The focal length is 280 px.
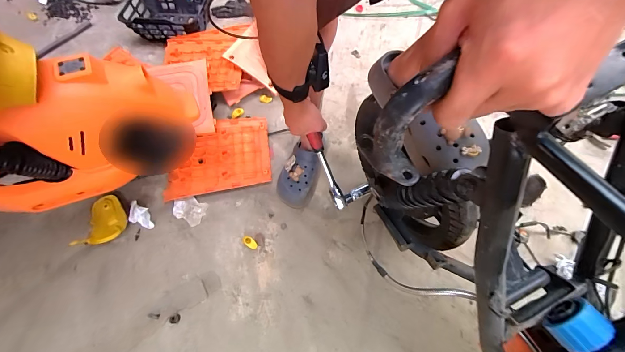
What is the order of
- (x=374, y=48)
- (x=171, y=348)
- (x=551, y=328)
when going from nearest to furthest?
(x=551, y=328) → (x=171, y=348) → (x=374, y=48)

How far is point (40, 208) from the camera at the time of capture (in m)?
0.610

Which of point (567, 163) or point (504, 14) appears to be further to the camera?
point (567, 163)

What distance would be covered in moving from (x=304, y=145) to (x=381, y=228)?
33.1cm

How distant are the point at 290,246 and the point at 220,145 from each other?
40.8 centimetres

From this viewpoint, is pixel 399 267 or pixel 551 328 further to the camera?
pixel 399 267

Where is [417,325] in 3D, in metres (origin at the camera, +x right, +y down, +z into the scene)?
(0.261, 0.371, 0.682)

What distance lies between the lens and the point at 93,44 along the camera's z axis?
4.052ft

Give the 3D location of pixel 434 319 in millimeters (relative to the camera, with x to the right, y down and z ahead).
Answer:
(306, 358, 689)

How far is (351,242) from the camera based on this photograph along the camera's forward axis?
779 mm

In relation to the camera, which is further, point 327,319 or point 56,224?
point 56,224

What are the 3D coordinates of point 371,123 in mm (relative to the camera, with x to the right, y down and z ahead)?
(146, -129, 683)

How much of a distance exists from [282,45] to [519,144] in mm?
247

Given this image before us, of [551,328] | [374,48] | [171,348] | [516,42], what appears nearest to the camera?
[516,42]

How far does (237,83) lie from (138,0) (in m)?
0.681

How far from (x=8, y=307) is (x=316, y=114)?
0.900 meters

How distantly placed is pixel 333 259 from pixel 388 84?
0.480m

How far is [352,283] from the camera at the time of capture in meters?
0.721

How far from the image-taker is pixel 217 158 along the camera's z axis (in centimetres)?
89.0

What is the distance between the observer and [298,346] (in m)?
0.650

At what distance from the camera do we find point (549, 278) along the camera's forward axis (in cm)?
45.5

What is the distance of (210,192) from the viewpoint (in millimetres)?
849

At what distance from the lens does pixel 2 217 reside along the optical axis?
2.621 feet
